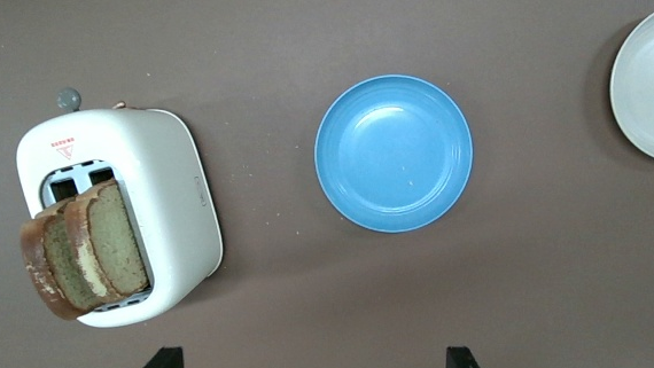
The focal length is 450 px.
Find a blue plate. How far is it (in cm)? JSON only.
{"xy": [392, 142], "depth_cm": 57.6}
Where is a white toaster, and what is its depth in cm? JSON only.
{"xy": [142, 148], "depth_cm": 44.7}
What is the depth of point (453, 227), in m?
0.596
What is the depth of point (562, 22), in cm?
55.6
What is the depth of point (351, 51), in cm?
56.8
